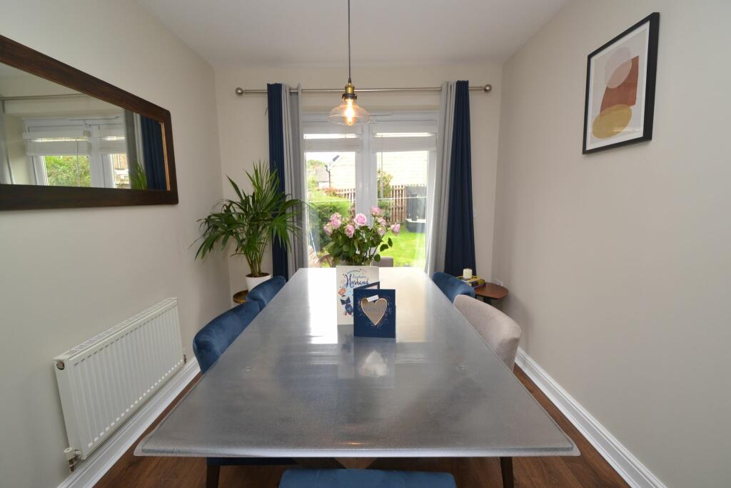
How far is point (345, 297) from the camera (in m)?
1.29
